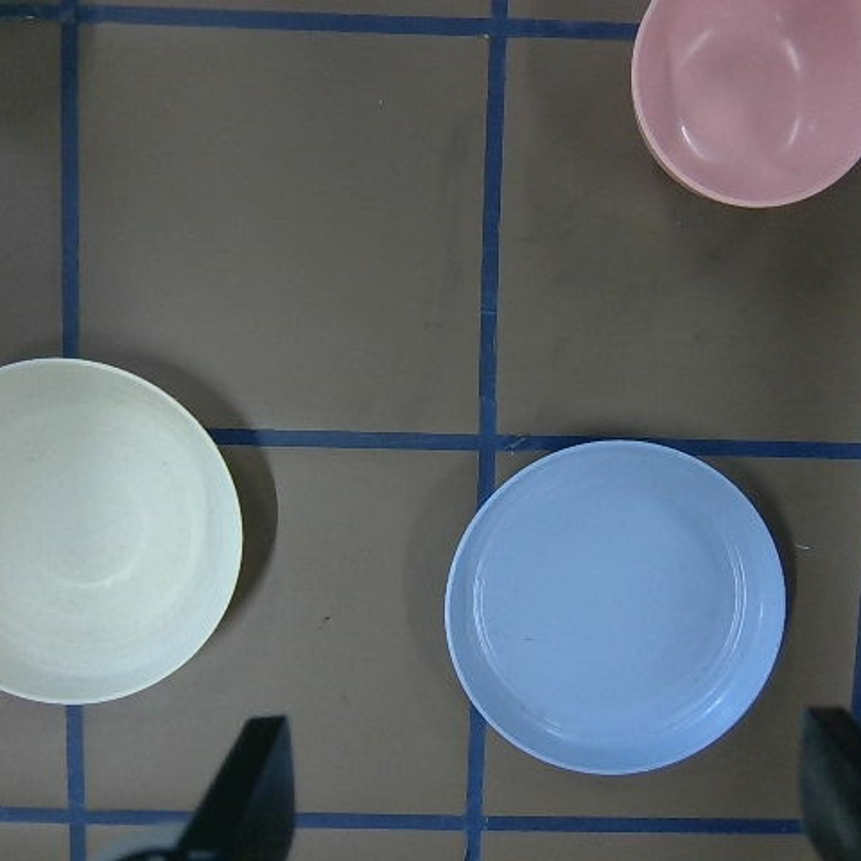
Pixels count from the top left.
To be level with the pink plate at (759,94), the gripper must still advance 34 centimeters.
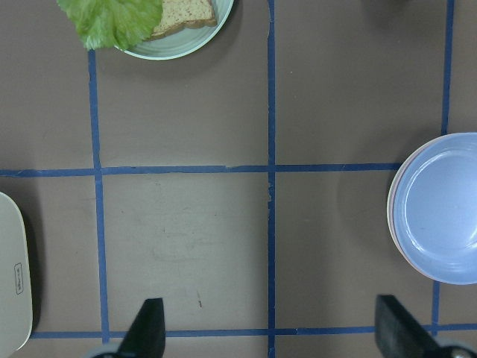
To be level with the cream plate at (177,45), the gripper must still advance 32 centimeters.
